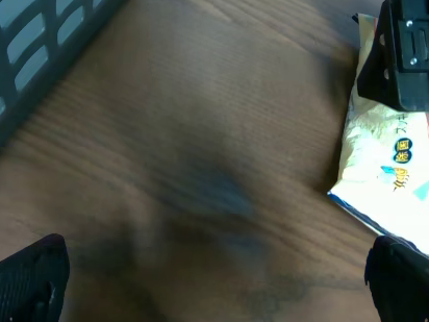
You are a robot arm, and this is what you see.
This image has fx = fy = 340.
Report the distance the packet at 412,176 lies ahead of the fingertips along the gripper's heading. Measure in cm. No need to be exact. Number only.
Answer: 10
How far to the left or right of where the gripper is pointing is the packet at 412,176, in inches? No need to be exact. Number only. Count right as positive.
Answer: 5
